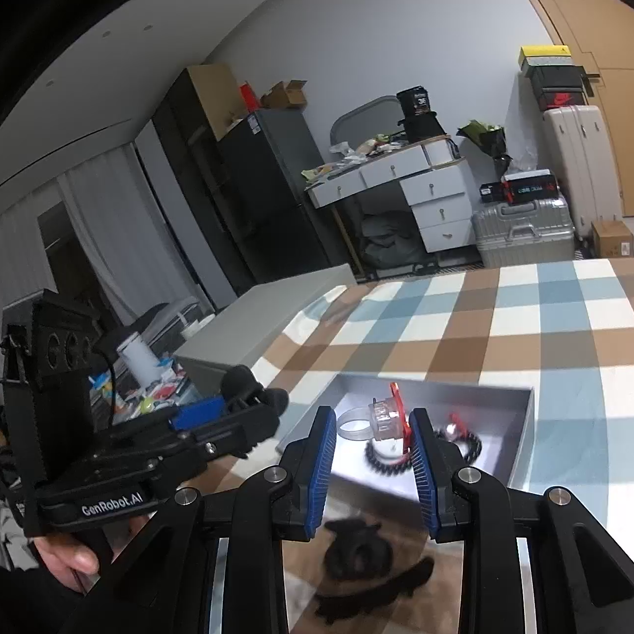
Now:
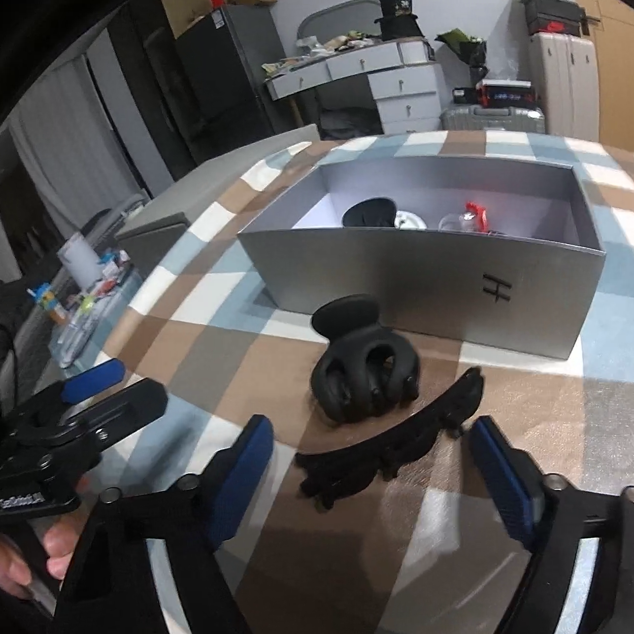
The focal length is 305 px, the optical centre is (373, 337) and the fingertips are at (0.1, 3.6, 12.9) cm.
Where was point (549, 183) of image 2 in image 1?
[512, 402]
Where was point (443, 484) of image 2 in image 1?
[399, 620]
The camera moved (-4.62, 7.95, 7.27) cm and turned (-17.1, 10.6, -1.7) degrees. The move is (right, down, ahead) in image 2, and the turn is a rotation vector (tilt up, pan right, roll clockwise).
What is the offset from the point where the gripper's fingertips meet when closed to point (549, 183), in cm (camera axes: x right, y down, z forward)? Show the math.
Match in image 1: (512, 402)
Lens distortion: too large to triangulate
Estimated depth ≈ 14.6 cm
Right of the camera ≈ 10.8 cm
Down from the camera ≈ -9.4 cm
From the fingertips = (right, down, depth) - fingertips = (10.8, -9.4, 14.6) - (0.1, 3.6, 12.9) = (10.7, -13.0, 1.7) cm
Would the fingertips close on that exact spot? no
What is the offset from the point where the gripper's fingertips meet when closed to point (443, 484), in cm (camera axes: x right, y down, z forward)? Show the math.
Match in image 1: (399, 620)
Lens distortion: large, but it mostly cancels out here
Corrected for the turn = (399, 620) rotated by (17.1, -10.6, 1.7) degrees = (337, 484)
Shift in x = 337 - 443 = -106 px
Pixels from centre = 337 - 373 = -36 px
Depth = (focal length * move right - pixels from centre * move ahead) / shift = (305 * (-4.62) - (-36) * 7.27) / (-106) = (-1409.1 - (-261.72)) / (-106) = -1147.38 / (-106) = 10.8 cm
Right of the camera ≈ 2.8 cm
Down from the camera ≈ 5.8 cm
From the fingertips = (right, down, depth) - fingertips = (2.8, 5.8, 10.8) - (0.1, 3.6, 12.9) = (2.7, 2.2, -2.1) cm
Would the fingertips close on that exact spot? maybe
